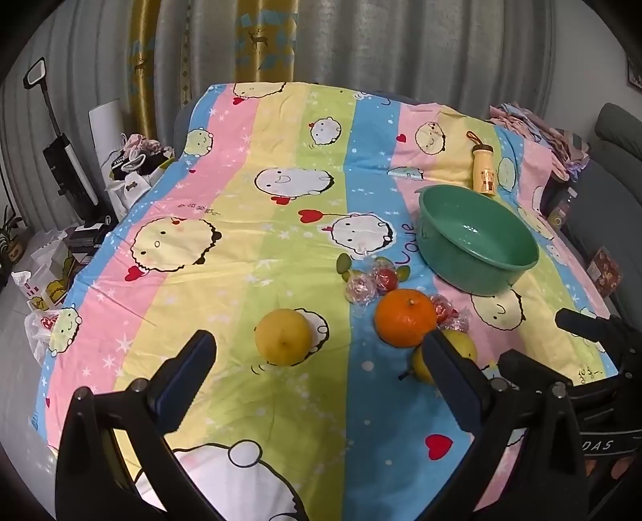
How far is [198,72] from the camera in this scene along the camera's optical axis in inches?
26.92

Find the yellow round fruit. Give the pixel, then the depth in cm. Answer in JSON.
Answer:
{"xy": [284, 338], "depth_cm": 19.2}

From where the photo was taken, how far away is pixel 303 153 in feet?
1.893

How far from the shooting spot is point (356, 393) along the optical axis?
20.0cm

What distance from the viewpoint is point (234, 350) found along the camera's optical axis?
0.736 feet

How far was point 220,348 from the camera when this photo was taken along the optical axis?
22.5cm

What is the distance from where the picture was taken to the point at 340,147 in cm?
57.5

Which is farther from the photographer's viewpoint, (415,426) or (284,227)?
(284,227)

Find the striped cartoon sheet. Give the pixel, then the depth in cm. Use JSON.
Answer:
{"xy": [249, 192], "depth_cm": 45.3}

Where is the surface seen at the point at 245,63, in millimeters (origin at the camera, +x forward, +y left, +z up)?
(713, 308, 803)

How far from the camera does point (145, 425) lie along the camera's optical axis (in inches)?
1.76

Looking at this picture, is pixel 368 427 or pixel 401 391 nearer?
pixel 368 427

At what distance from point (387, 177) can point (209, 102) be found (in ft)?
1.686

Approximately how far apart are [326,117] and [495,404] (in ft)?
2.077

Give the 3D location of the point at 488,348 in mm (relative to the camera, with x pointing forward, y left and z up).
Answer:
(230, -198, -103)

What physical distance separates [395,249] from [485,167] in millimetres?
420

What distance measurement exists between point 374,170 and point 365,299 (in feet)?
1.465

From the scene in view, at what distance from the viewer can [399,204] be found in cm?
46.0

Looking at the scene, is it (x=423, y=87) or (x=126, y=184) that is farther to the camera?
(x=423, y=87)
